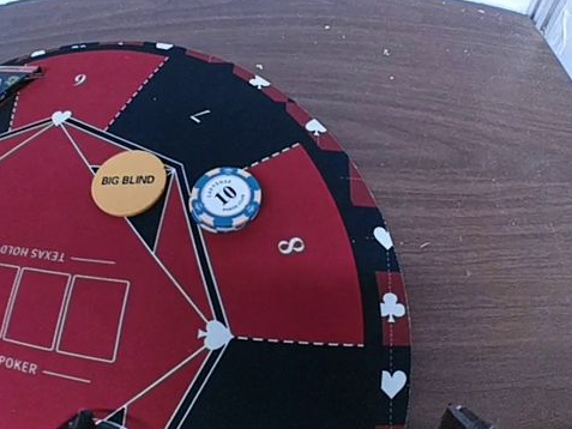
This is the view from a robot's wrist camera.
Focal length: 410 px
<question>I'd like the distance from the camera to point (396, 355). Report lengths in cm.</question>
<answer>Looks like 19.8 cm.</answer>
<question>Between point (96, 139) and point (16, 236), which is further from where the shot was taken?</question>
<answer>It's point (96, 139).</answer>
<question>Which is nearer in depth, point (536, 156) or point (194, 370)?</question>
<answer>Looks like point (194, 370).</answer>
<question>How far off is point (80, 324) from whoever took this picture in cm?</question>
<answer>The depth is 19.4 cm.</answer>
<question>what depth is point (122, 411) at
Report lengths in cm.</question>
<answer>Roughly 17.3 cm from the viewpoint.</answer>
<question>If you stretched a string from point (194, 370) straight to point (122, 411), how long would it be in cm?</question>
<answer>Somewhere around 4.3 cm.</answer>
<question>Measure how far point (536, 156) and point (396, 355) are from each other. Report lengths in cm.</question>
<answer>approx 20.4 cm</answer>
